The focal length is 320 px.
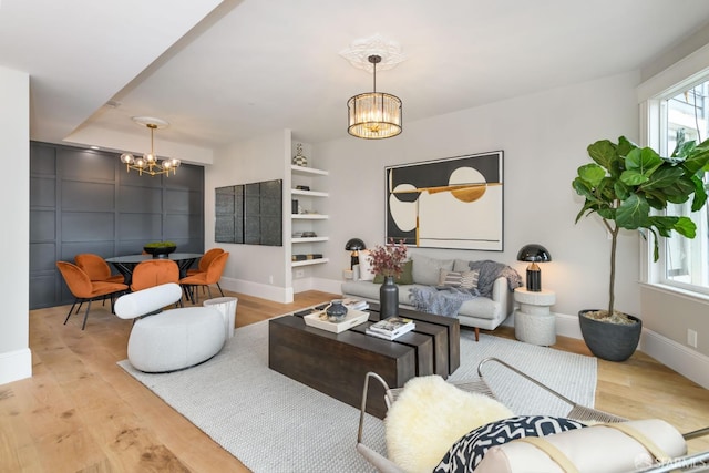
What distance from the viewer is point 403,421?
131 cm

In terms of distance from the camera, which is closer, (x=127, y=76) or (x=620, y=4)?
(x=620, y=4)

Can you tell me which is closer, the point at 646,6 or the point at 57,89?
the point at 646,6

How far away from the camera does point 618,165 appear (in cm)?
271

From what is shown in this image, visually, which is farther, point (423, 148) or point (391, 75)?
point (423, 148)

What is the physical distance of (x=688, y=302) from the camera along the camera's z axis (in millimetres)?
2543

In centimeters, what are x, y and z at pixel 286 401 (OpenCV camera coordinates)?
(-48, 115, 223)

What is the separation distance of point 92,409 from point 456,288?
134 inches

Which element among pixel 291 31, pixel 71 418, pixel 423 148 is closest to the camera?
pixel 71 418

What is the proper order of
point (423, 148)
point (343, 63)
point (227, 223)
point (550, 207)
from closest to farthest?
point (343, 63)
point (550, 207)
point (423, 148)
point (227, 223)

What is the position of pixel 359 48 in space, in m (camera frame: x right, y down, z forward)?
(0.04, -1.57, 2.67)

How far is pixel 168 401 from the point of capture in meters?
2.22

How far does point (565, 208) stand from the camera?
3504mm

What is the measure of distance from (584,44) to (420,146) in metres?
2.19

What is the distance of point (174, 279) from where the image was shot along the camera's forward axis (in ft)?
13.4

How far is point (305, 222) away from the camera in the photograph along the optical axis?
5.93 m

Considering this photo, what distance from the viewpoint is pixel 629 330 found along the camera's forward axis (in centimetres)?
271

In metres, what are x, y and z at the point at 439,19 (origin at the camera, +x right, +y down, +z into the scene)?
(0.62, -1.59, 2.33)

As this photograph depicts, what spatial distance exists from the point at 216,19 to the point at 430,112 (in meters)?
2.82

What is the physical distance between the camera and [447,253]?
441 cm

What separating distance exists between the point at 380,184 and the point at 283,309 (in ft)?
7.90

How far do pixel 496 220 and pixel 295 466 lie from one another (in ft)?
11.1

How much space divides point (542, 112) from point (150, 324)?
447 centimetres
